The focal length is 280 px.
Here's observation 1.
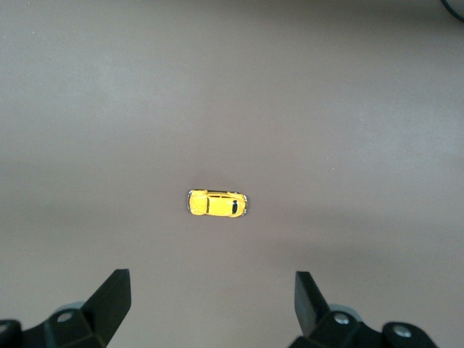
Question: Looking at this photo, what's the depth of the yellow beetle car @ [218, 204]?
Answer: About 50.6 cm

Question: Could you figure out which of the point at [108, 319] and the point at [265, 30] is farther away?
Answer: The point at [265, 30]

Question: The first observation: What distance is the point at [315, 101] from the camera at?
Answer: About 51.6 cm

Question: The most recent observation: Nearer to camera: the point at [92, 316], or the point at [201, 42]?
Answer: The point at [92, 316]

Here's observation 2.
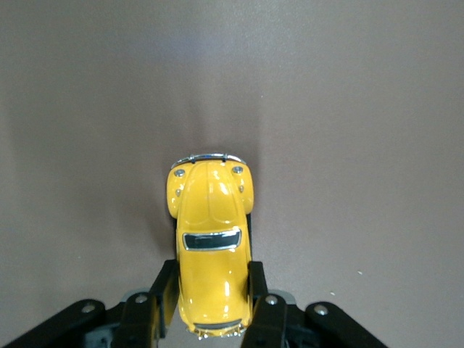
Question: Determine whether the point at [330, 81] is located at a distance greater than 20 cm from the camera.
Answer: No

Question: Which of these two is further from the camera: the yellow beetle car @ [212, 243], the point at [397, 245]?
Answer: The point at [397, 245]

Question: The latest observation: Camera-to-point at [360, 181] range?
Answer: About 17.5 cm

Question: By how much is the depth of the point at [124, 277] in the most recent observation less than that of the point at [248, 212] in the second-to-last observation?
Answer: 37.7 cm

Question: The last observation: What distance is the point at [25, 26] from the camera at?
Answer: About 14.0 cm

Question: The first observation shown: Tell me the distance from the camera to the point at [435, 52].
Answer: About 50.2 cm

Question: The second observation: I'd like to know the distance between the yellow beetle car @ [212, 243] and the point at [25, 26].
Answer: About 14.3 cm

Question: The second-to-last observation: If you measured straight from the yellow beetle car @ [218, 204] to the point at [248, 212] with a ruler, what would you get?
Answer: About 7.1 cm

